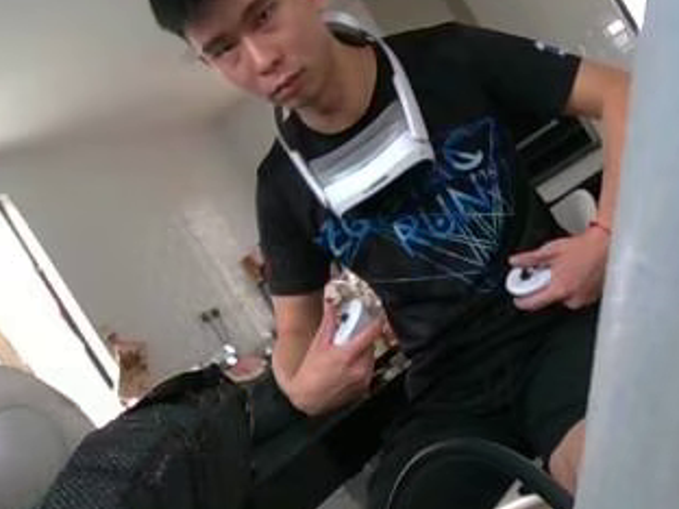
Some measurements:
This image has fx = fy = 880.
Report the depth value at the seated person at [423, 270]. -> 1100 mm
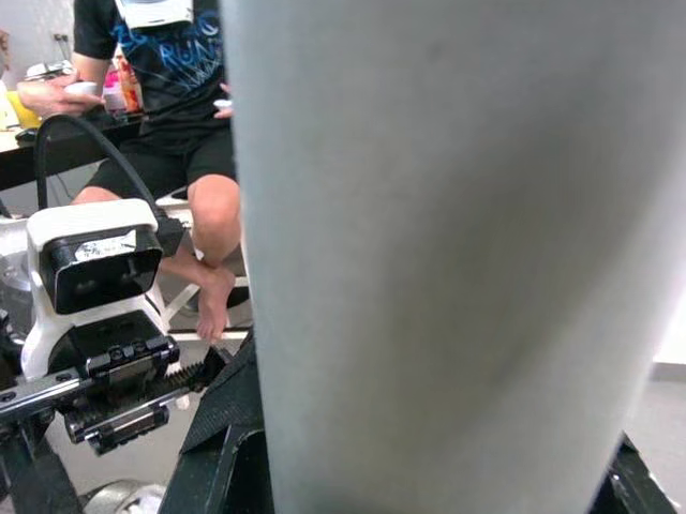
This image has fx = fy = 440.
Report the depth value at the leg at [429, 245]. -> 49 mm
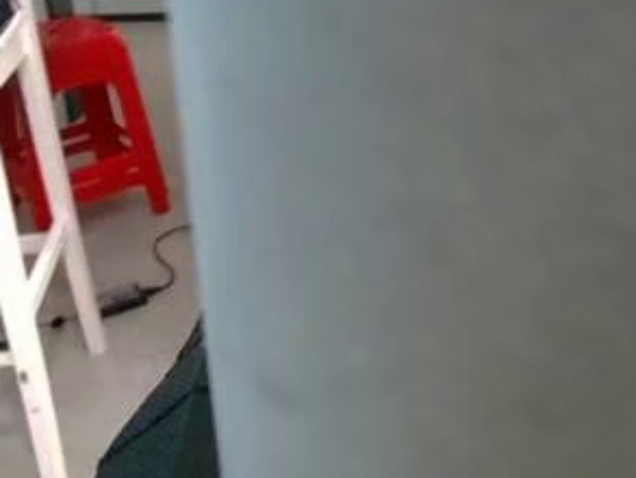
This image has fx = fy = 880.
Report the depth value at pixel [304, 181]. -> 51 mm
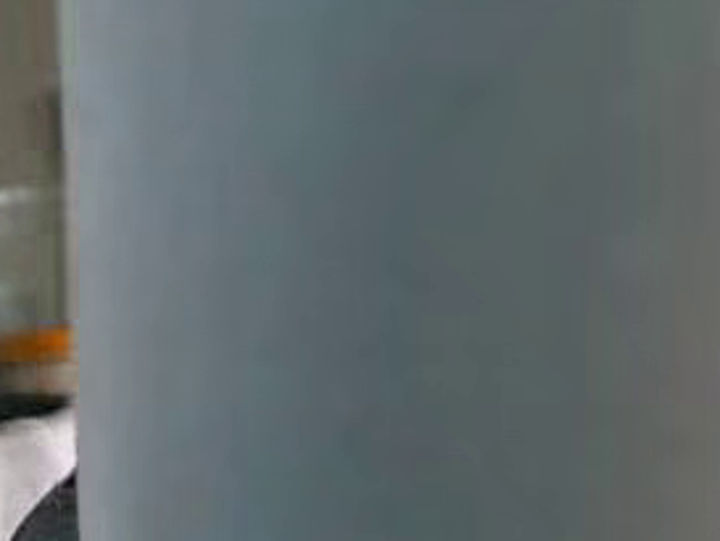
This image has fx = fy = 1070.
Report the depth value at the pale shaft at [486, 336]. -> 52 mm
